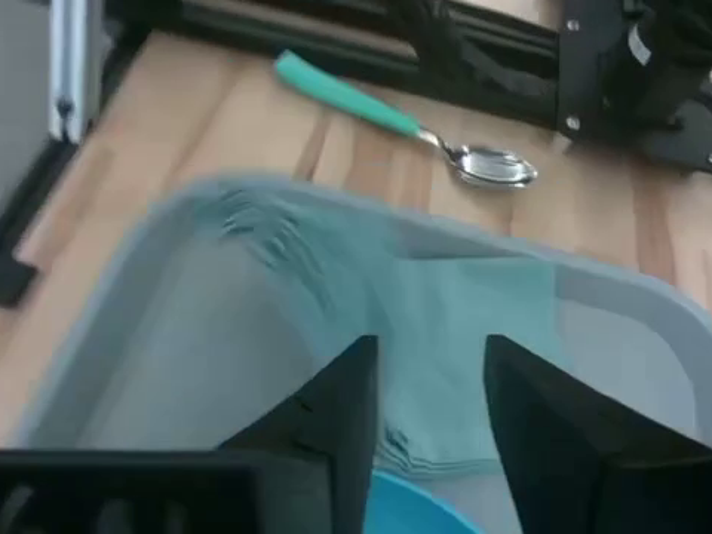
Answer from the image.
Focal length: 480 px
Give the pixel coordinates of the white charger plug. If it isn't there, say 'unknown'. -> unknown
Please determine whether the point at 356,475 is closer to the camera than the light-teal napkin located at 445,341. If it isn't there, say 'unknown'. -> yes
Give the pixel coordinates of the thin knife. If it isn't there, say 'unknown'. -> unknown
